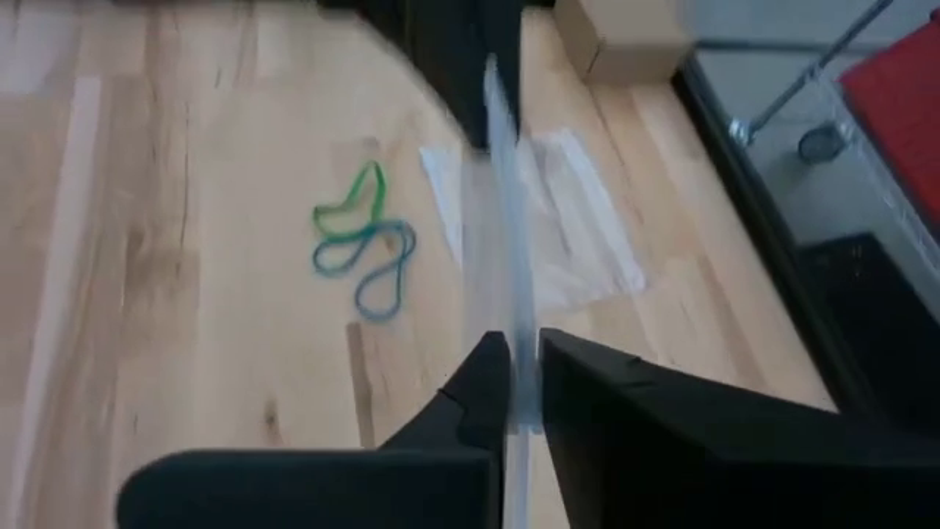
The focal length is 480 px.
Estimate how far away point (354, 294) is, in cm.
33.2
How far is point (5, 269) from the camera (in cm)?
29.4
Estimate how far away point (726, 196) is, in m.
0.449
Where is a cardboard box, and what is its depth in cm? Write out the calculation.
Location: (627, 43)
Opposite edges: (564, 42), (691, 42)
Size in pixels = 691 - 564 = 127 px
Real size: about 12.2 cm
Distance from the camera = focal length * real size / size in pixels = 480 * 12.2 / 127 = 46.1 cm
